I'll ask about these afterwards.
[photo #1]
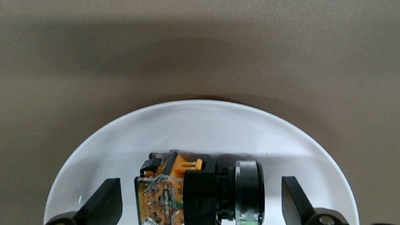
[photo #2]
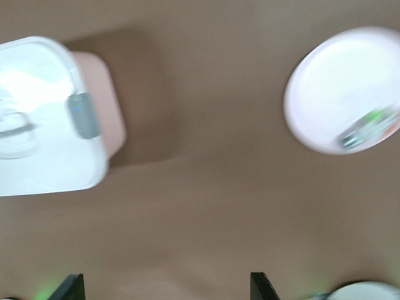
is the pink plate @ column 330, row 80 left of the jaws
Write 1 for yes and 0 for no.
0
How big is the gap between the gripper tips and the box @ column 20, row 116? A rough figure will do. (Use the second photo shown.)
The fingertips are 41 cm from the box @ column 20, row 116.
